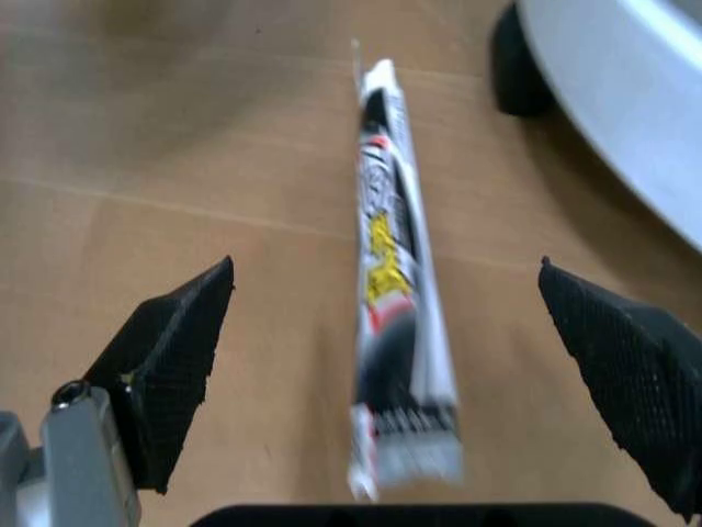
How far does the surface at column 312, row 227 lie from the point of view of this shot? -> About 240 mm from the camera.
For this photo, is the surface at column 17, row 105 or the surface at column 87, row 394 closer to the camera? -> Going with the surface at column 87, row 394.
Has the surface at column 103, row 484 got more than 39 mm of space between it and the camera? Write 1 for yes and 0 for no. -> 1
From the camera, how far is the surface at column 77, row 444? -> Depth: 60 mm.
